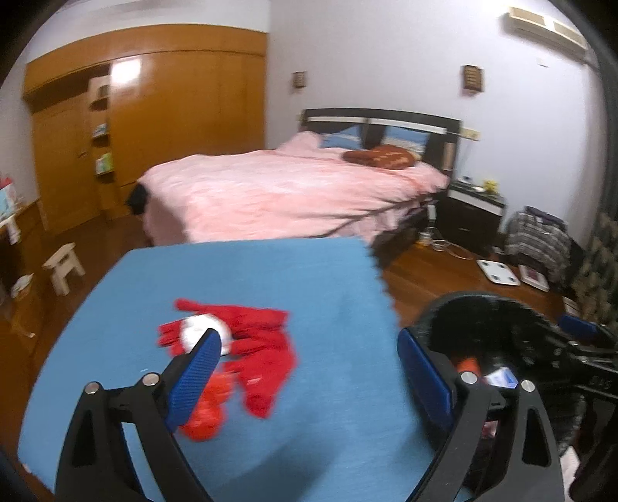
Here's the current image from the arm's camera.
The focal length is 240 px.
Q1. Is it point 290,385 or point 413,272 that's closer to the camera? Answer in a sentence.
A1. Point 290,385 is nearer the lens.

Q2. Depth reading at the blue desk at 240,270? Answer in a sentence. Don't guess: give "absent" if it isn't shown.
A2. It's about 42.6 cm away.

